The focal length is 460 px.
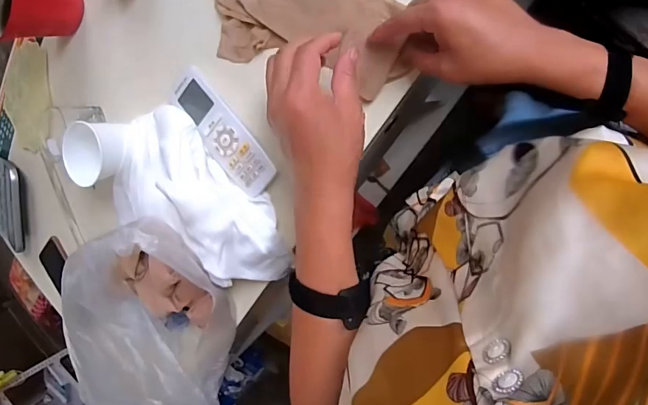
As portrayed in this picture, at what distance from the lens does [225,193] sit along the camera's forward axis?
0.450 m

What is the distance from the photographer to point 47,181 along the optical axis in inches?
25.15

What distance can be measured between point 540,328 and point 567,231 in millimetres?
55

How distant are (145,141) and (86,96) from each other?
0.159 m

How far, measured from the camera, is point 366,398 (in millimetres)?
271

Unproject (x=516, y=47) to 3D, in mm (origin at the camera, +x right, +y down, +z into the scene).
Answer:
(142, -115, 302)

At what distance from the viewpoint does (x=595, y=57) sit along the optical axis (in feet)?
0.930

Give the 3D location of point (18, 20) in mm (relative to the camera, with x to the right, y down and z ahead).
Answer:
(-405, -232, 461)

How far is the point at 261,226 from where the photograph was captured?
464mm

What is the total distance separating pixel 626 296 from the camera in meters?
0.180

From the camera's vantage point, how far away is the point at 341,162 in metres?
0.351

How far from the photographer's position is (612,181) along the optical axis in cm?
20.9

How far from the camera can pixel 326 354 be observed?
37.4cm

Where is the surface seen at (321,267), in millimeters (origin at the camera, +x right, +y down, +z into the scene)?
(-2, 53, 372)

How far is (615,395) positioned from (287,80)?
304 mm
